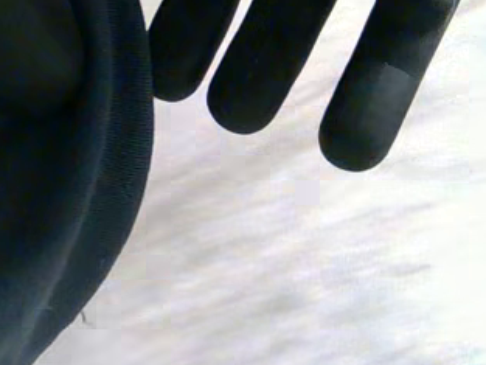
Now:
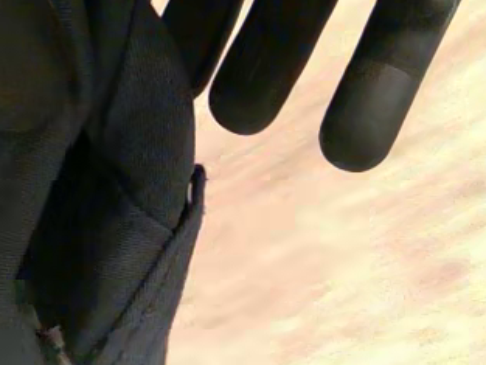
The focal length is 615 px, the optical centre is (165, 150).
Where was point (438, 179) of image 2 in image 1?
[217, 304]
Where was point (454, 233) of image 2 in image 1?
out of view
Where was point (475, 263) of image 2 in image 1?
out of view
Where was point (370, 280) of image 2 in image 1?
out of view
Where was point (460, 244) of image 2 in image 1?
out of view
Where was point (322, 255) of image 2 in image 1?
out of view
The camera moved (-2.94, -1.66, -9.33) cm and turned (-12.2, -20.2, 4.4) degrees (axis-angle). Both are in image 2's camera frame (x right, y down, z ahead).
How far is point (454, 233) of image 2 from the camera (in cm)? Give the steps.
Same point in image 1: out of view, so can't triangulate
Estimated depth ≈ 58.1 cm
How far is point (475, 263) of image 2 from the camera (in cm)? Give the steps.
Same point in image 1: out of view, so can't triangulate
Estimated depth ≈ 56.9 cm
